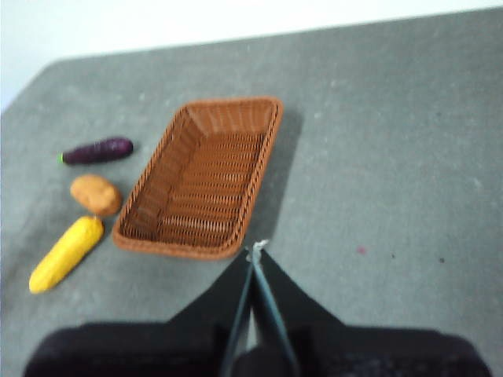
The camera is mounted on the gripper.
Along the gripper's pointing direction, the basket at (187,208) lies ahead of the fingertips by 38.5 cm.
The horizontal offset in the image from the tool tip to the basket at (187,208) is 10.8 cm to the left.
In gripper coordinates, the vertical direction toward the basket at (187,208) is down.
